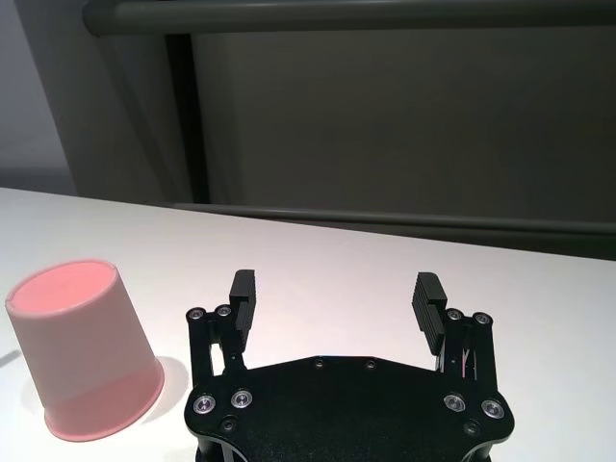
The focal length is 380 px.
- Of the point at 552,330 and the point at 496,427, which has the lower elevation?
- The point at 552,330.
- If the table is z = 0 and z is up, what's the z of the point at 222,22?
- Approx. 211 millimetres.
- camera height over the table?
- Approx. 201 millimetres.
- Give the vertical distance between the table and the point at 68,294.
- Approx. 87 millimetres.
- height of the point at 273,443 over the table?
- Approx. 110 millimetres.
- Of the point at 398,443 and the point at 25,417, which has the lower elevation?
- The point at 25,417.
